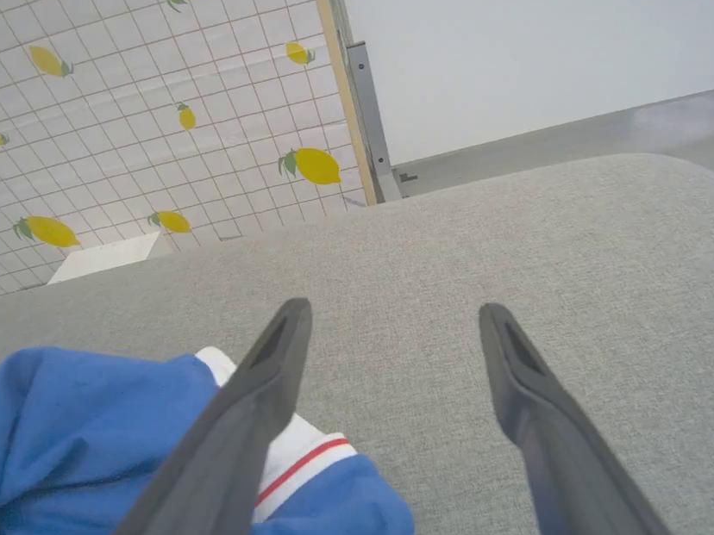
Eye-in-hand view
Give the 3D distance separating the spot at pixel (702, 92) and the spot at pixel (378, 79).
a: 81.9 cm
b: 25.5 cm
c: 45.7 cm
a
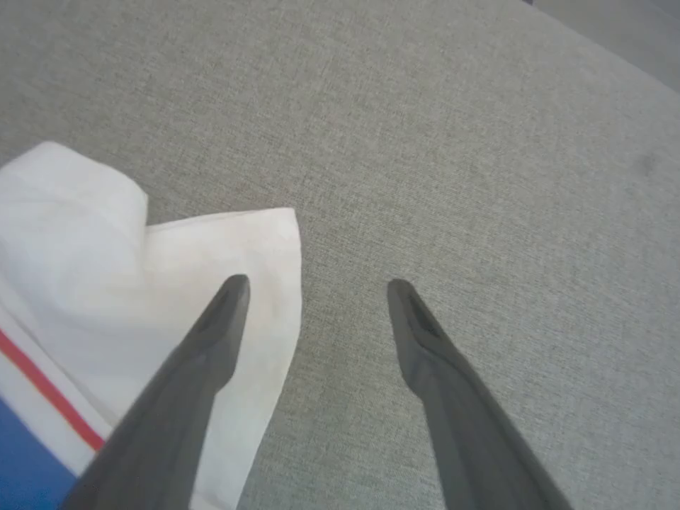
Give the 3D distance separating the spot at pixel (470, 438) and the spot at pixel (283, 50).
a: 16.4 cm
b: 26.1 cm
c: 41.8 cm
a
